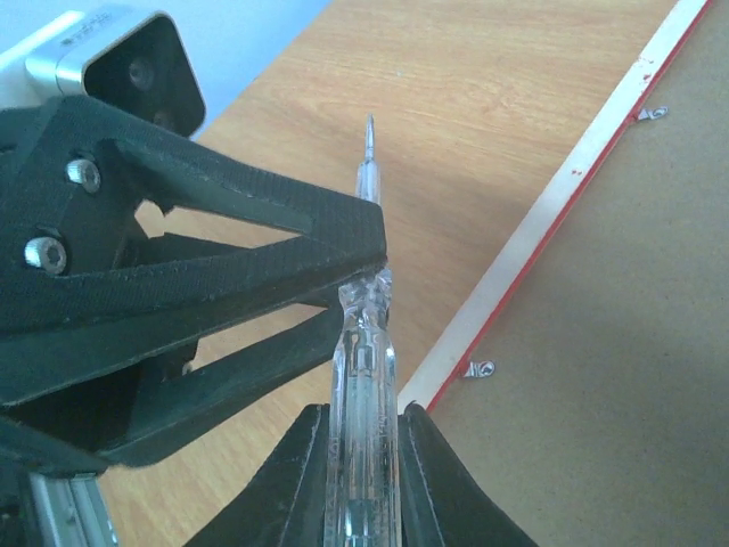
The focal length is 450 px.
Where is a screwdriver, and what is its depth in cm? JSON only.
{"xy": [362, 342], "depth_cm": 9.3}
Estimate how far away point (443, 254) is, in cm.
27.4
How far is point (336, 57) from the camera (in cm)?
46.4
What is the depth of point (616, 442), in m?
0.18
